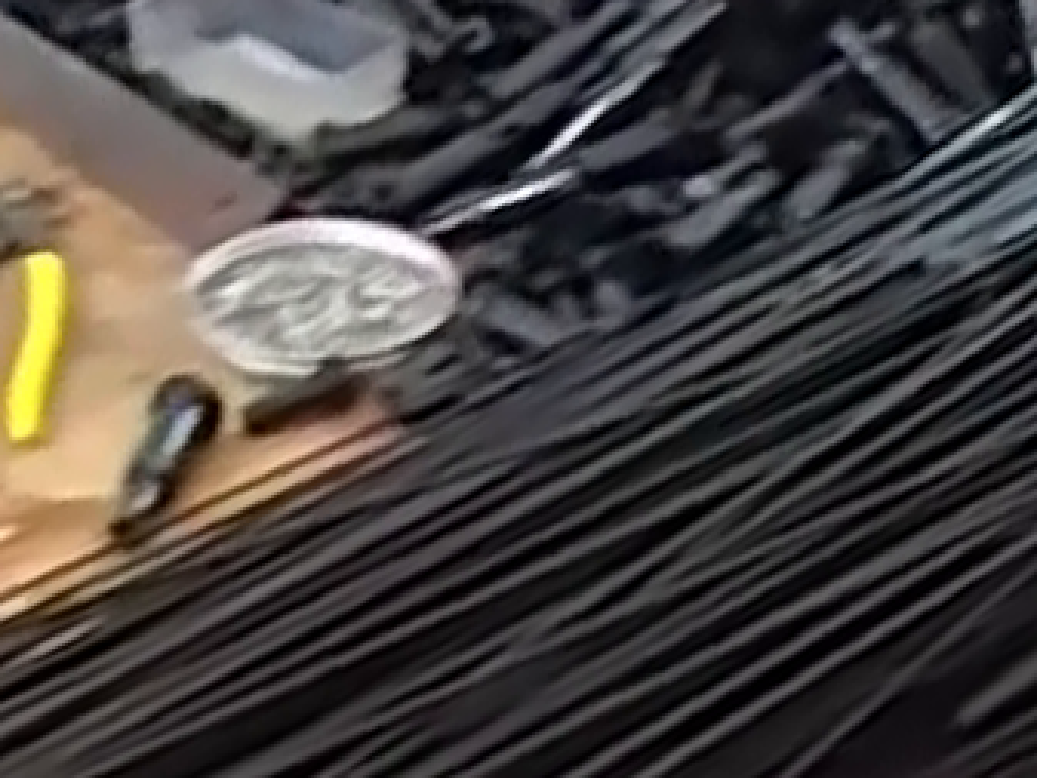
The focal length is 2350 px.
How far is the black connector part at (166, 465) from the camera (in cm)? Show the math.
Opposite edges: (188, 373), (128, 542)
True span ≈ 5.5 cm
Span in pixels = √((188 - 128)² + (542 - 373)²) = 179 px
Depth = focal length × true span / span in pixels = 2350 × 5.5 / 179 = 72.2 cm
